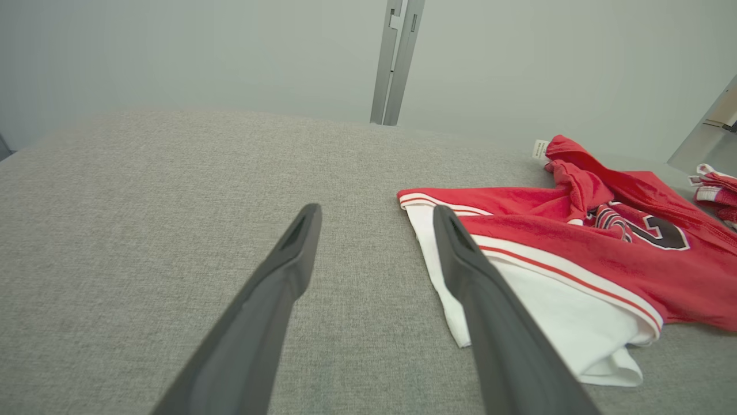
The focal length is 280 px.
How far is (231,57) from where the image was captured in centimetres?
63.3

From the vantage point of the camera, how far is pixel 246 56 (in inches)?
24.98

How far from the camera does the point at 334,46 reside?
63.9 cm

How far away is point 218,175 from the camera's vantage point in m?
0.265

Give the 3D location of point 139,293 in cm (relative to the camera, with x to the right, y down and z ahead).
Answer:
(-14.0, 5.9, 16.9)

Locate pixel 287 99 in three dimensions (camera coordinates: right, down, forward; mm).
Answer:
(-198, -248, 701)

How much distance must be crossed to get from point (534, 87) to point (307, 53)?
0.585 metres

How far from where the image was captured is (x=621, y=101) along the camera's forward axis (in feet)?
2.493

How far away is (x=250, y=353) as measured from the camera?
5.9cm

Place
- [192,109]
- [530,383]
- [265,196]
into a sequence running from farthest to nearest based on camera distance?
[192,109] > [265,196] > [530,383]

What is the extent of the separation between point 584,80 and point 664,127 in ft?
1.201

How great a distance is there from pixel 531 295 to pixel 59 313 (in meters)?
0.288

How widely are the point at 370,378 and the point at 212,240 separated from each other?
0.473ft

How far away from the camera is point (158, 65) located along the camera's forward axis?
24.71 inches

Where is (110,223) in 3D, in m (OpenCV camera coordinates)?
(-0.193, 0.019, 0.205)

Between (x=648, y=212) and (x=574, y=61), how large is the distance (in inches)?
22.84

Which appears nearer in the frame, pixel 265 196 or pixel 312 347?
pixel 312 347

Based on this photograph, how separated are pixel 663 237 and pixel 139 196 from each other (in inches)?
19.62

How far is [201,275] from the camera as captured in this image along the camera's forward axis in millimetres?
184

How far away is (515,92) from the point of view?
0.730 meters

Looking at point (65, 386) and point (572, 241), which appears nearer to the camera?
point (65, 386)

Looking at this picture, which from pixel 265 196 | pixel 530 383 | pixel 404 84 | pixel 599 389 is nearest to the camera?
pixel 530 383

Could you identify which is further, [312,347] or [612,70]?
[612,70]
